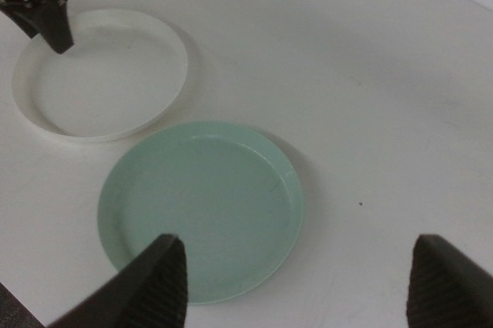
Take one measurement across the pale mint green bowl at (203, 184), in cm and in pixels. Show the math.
Real span ≈ 18.3 cm
Opposite edges: (115, 166), (291, 249)
Apparent span = √((291 - 115)² + (249 - 166)²) = 195 px
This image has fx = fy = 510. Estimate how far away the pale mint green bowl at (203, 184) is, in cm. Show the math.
Depth = focal length × real span / apparent span = 510 × 18.3 / 195 = 47.9 cm
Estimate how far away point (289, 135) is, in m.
0.536
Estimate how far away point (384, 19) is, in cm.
63.8
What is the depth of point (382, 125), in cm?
54.5
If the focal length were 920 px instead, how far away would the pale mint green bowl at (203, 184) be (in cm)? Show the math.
Depth = focal length × real span / apparent span = 920 × 18.3 / 195 = 86.3 cm
